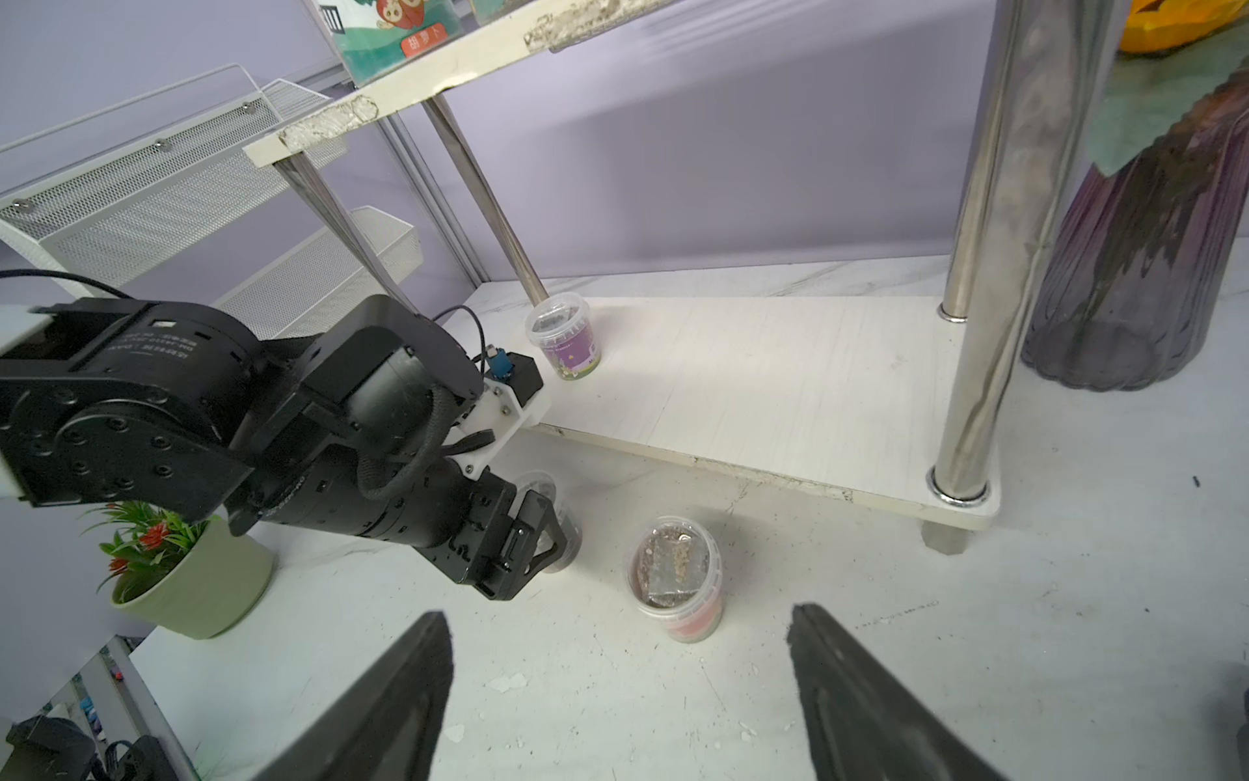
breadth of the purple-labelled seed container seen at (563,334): 6.1cm
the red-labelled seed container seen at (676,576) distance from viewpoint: 29.4cm
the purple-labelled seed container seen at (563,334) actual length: 8.9cm
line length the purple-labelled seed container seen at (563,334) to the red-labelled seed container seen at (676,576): 23.2cm
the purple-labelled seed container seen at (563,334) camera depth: 42.8cm
